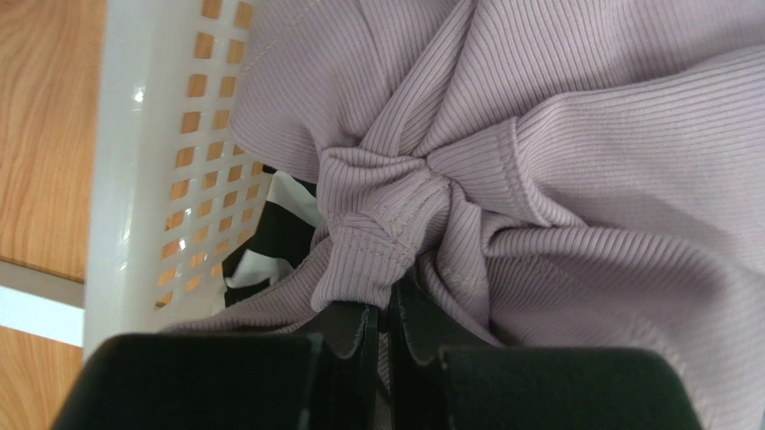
The distance between the lens and the basket near (x=135, y=178) is 4.1 inches.
Taken left-right from the claw, the basket near (x=135, y=178) is located 2.6 inches left.
